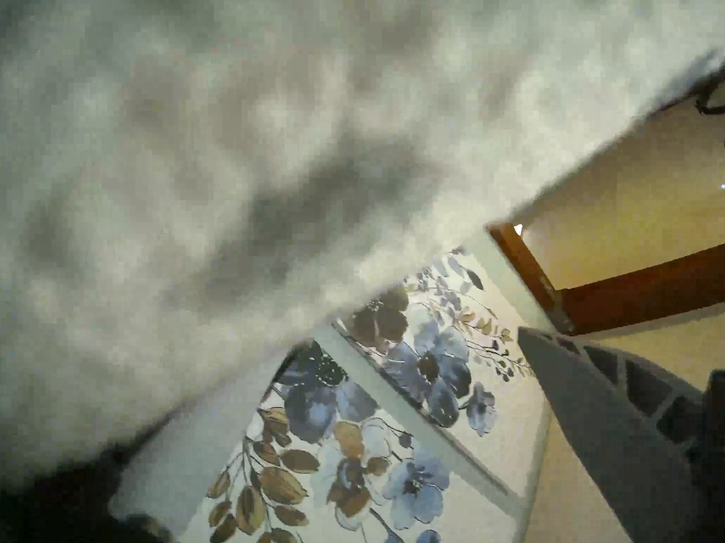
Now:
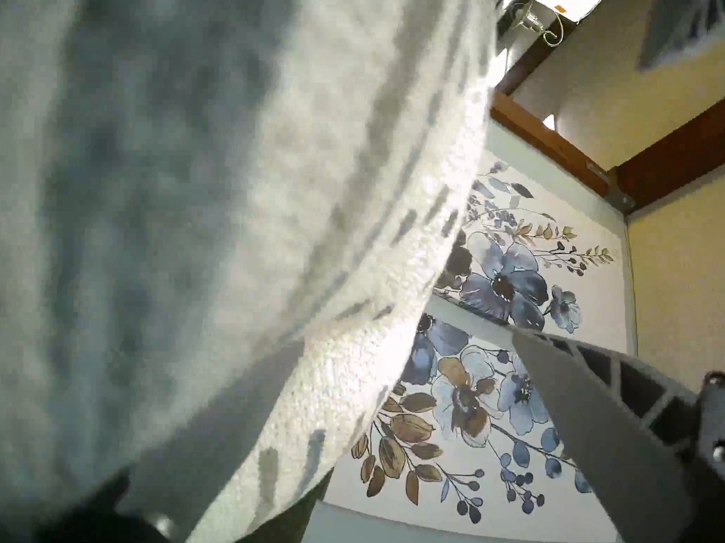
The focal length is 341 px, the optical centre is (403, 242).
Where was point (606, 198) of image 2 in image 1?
[549, 314]
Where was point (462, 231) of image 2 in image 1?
[406, 296]
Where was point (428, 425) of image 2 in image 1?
[302, 489]
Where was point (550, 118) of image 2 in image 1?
[519, 226]
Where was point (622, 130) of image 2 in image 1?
[580, 258]
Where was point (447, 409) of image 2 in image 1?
[328, 478]
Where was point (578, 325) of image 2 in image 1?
[489, 431]
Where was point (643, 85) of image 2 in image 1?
[611, 225]
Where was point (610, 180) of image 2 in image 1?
[557, 299]
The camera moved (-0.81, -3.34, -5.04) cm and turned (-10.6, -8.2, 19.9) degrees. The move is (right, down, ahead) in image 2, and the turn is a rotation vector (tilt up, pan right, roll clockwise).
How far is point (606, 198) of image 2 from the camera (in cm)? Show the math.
Match in image 1: (549, 314)
Lens distortion: too large to triangulate
Depth by eye: about 210.4 cm
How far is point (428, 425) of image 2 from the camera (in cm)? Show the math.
Match in image 1: (302, 489)
Lens distortion: too large to triangulate
Depth by eye: about 100.6 cm
